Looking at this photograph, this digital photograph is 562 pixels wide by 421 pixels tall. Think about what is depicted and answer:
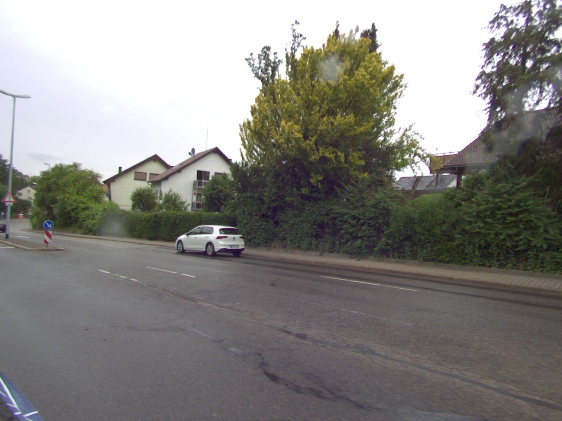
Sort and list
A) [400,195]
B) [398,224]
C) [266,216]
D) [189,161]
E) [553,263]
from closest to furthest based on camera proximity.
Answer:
[553,263] → [398,224] → [400,195] → [266,216] → [189,161]

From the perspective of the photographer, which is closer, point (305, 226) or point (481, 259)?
point (481, 259)

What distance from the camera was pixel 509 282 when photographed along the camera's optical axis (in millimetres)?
9911

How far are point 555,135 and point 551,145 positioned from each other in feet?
4.04

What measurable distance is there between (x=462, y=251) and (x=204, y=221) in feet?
53.7

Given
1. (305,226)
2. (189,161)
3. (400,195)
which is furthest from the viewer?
(189,161)

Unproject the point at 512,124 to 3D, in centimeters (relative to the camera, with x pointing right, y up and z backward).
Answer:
(802, 291, -1217)

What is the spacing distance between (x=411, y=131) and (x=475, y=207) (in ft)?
18.5

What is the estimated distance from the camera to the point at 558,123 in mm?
11286

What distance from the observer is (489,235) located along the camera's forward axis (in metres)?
12.0

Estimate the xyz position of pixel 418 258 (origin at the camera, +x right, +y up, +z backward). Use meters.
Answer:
(5.42, -1.83, -13.77)

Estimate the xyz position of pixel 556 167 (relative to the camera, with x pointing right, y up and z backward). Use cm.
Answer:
(990, 150, -1263)

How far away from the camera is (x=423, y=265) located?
1332 centimetres

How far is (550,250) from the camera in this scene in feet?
36.3

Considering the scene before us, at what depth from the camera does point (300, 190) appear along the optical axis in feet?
62.6

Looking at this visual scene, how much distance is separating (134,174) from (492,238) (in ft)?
187

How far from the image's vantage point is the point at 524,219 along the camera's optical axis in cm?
1173

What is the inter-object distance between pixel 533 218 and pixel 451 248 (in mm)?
2690

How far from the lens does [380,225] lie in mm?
15079

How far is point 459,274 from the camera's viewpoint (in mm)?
11244

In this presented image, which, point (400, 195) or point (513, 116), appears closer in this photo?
point (513, 116)

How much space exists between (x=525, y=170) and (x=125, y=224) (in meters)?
30.8

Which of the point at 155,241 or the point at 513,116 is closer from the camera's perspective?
the point at 513,116
